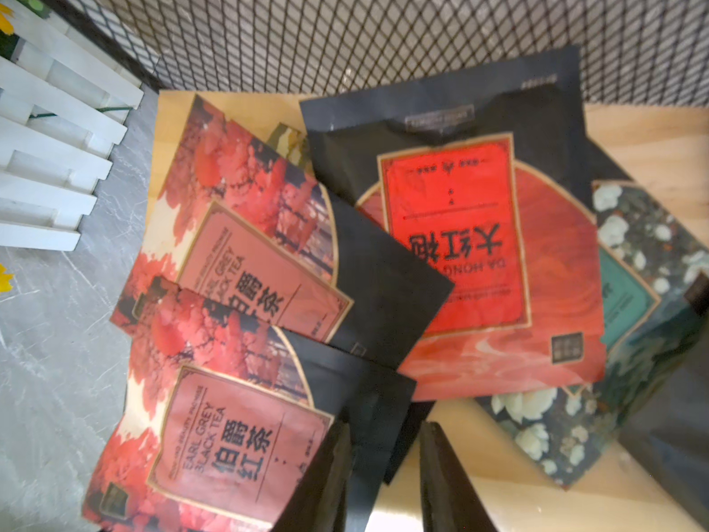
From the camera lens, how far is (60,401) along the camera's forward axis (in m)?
0.319

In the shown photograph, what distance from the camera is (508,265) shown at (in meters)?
0.084

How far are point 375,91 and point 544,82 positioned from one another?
0.050 metres

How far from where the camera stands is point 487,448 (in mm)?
91

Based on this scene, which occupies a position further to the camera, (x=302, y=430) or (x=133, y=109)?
(x=133, y=109)

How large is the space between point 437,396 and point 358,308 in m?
0.033

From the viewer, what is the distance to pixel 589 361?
8.2 centimetres

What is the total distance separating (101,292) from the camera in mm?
318

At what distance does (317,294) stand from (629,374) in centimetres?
9.5

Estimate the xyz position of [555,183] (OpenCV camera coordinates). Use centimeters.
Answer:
(5.9, -2.2, 8.3)

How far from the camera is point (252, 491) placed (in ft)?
0.305

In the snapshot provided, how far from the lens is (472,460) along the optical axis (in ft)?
0.301

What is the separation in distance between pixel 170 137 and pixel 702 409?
0.190m

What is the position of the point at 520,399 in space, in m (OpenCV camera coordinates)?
(0.049, 0.037, 0.084)

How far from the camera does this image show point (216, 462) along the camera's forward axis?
0.310 feet

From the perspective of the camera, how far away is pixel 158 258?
0.338ft

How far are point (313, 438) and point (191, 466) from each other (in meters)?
0.039

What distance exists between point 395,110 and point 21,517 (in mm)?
486

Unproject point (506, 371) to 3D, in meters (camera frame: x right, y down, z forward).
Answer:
(0.044, 0.028, 0.083)

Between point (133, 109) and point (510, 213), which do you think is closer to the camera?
point (510, 213)
